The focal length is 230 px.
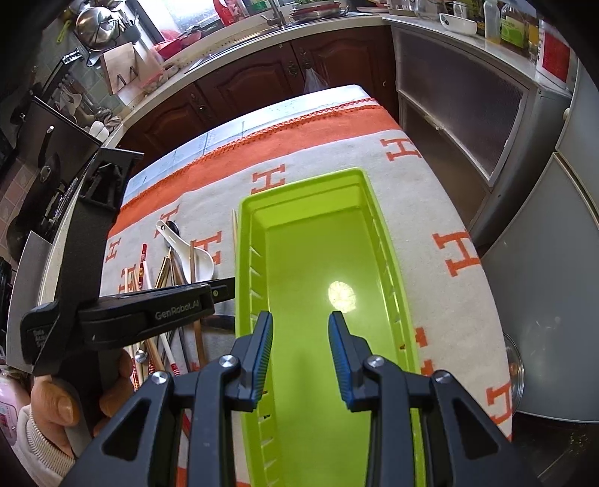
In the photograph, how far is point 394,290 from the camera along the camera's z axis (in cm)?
14.8

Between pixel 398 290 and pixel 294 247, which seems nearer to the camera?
pixel 398 290

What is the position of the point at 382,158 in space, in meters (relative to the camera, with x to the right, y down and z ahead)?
(0.098, -0.119, 0.243)

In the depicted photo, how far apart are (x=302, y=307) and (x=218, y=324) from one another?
0.088 meters

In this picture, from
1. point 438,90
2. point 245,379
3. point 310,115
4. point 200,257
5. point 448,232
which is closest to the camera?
point 245,379

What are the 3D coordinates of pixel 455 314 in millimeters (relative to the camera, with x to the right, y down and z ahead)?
(128, 46, 153)

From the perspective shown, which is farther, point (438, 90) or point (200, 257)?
point (438, 90)

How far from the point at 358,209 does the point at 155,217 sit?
1.047 feet

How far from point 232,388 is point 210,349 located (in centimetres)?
15.4

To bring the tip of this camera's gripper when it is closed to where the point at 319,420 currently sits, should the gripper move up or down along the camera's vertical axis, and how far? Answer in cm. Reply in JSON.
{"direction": "down", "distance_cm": 9.2}

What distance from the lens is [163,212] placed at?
0.324 m

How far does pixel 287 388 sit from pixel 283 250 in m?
0.128

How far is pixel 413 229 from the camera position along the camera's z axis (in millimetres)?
196

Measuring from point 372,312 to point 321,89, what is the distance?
82.9cm

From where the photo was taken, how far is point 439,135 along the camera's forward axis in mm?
577

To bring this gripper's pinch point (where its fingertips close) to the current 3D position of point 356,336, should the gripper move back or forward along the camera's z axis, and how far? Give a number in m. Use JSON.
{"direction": "back", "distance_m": 0.031}

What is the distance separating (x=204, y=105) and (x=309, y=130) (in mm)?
647

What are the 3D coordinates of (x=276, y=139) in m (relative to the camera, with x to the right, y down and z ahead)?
(-0.037, -0.181, 0.316)

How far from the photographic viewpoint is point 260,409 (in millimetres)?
141

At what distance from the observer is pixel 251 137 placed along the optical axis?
335 mm

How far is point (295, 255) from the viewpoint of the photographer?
0.714 ft

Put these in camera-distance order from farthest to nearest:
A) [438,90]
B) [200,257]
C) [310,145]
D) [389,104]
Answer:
[389,104] → [438,90] → [310,145] → [200,257]

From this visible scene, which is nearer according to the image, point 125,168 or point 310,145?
point 125,168

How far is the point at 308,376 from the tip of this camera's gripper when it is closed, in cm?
7.0

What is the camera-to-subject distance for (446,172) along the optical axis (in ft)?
2.079

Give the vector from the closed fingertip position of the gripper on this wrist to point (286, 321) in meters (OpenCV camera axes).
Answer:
(-0.013, 0.018, 0.063)

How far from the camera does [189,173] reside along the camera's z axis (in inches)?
13.58
